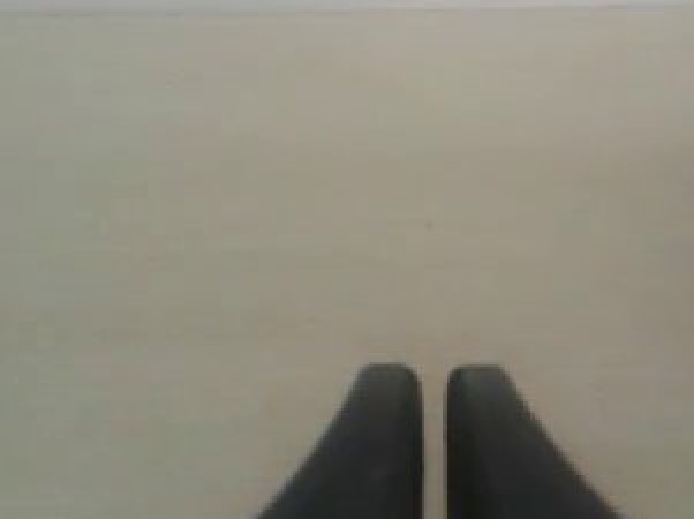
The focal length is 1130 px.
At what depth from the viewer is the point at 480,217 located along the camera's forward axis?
0.37 metres

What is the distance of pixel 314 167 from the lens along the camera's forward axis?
0.41 meters

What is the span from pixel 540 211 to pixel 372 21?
16.8cm

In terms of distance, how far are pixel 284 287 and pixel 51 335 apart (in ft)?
0.22

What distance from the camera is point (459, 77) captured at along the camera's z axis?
458 mm

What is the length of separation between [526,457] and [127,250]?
0.29 m

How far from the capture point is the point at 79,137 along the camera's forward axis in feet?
1.41

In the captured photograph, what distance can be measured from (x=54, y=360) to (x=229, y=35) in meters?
0.21

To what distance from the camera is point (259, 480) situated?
0.945ft

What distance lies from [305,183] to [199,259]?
0.175ft

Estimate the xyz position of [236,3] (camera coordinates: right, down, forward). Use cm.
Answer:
(-4.9, -11.4, 50.4)

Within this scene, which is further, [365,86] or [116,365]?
[365,86]

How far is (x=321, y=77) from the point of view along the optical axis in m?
0.46

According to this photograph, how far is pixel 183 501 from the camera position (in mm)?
285

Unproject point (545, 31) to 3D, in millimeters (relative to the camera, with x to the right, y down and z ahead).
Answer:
(87, -101, 491)

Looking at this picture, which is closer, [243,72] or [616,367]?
[616,367]

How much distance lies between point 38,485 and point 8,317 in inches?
2.77

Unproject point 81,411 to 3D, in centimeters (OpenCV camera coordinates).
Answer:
(-7.0, 4.0, 31.2)

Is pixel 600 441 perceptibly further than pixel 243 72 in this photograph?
No

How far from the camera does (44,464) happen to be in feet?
0.98

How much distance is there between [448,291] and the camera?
0.34 meters
